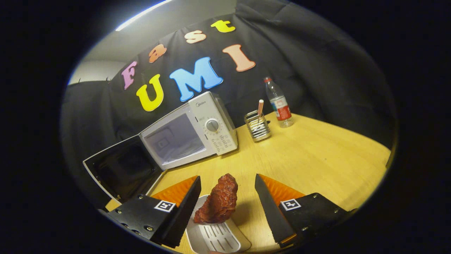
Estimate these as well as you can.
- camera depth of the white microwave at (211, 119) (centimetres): 35
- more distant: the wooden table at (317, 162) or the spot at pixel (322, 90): spot at pixel (322, 90)
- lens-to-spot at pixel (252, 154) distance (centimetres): 34
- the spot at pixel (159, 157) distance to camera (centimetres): 44
